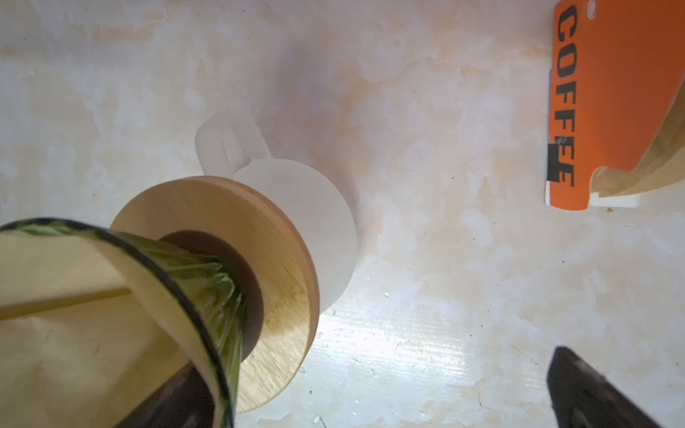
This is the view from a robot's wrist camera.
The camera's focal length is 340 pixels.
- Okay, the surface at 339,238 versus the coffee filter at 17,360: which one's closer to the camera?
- The coffee filter at 17,360
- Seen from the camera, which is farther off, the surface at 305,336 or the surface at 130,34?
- The surface at 130,34
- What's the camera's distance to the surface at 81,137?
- 10.9 inches
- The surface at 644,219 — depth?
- 7.3 inches
